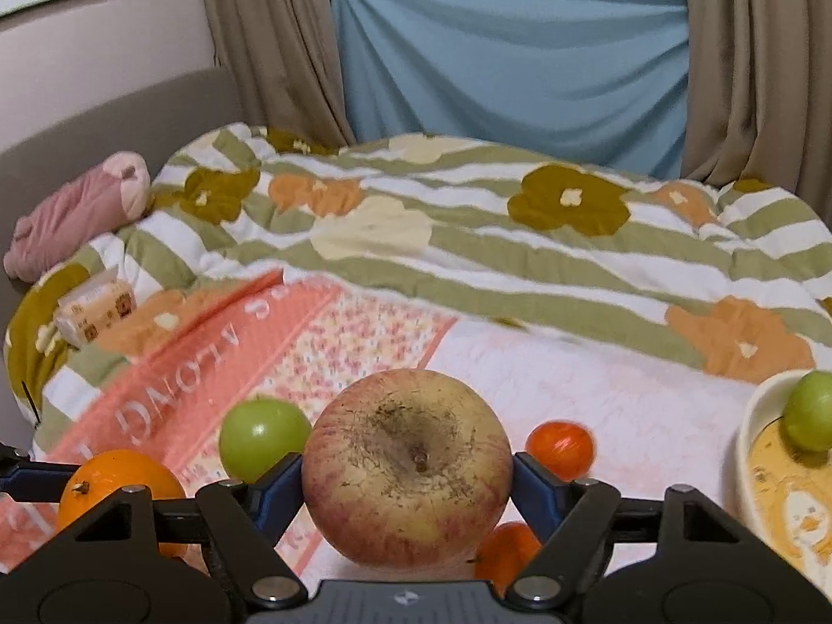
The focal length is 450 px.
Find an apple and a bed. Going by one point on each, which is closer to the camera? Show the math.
Apple: at (407, 465), depth ~ 11.8 cm
Bed: at (607, 369), depth ~ 29.1 cm
Depths: 11.8 < 29.1
Closer: apple
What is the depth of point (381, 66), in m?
1.29
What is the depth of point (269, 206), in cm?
93.7
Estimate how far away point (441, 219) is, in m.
0.85
